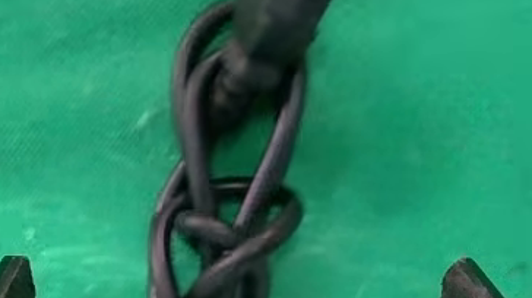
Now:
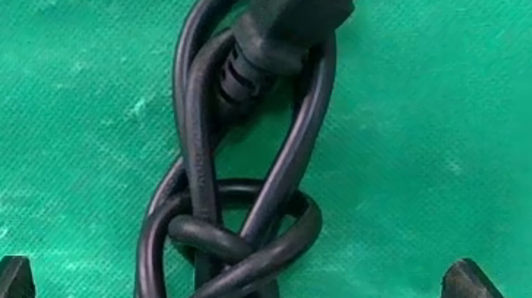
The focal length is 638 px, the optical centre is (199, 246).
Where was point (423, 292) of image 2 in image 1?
[395, 266]
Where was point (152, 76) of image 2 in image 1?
[153, 94]
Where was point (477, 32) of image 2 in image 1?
[427, 43]
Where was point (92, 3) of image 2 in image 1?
[99, 34]
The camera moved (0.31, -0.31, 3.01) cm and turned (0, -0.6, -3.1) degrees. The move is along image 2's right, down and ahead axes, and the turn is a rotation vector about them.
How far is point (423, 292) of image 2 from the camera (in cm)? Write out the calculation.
Match in image 1: (395, 266)
Lens distortion: small
Without the rotation = (395, 266) rotated by (0, 0.6, 3.1) degrees = (401, 277)
Shift in x = 401 - 423 = -22 px
Pixels from centre = 401 - 199 = 202 px
Depth = (focal length · move right - pixels from centre · move ahead) / shift = (638 · 0.31 - 202 · 3.01) / (-22) = (197.78 - 608.02) / (-22) = -410.24 / (-22) = 18.6 cm
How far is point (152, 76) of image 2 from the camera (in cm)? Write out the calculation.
Match in image 1: (153, 94)
Lens distortion: small
Without the rotation = (153, 94) rotated by (0, 0.6, 3.1) degrees = (168, 92)
Shift in x = 168 - 152 = 16 px
Pixels from centre = 168 - 199 = -31 px
Depth = (focal length · move right - pixels from centre · move ahead) / shift = (638 · 0.31 - (-31) · 3.01) / 16 = (197.78 - (-93.31)) / 16 = 291.09 / 16 = 18.2 cm
